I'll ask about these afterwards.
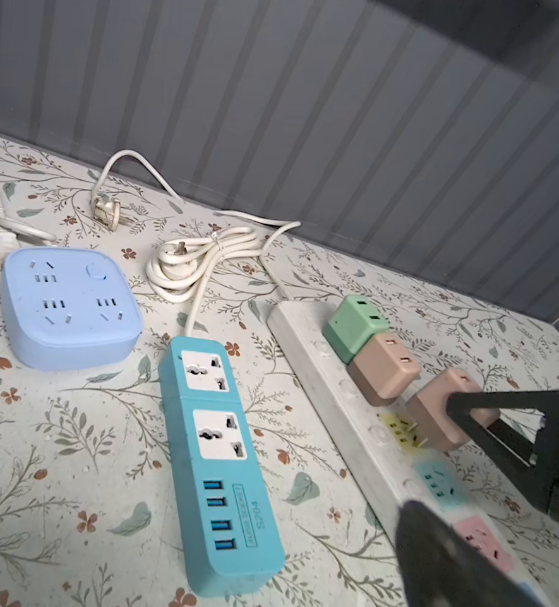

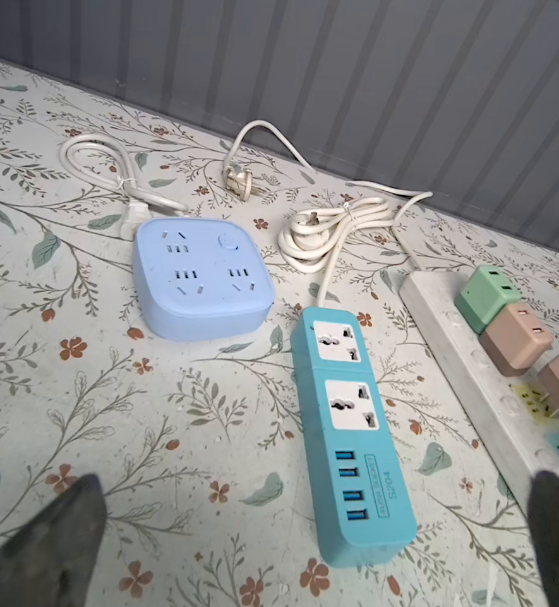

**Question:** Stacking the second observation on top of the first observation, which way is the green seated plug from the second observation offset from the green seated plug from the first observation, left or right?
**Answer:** right

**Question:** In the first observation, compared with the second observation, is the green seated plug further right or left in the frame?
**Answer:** left

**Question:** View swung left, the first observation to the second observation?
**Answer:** yes

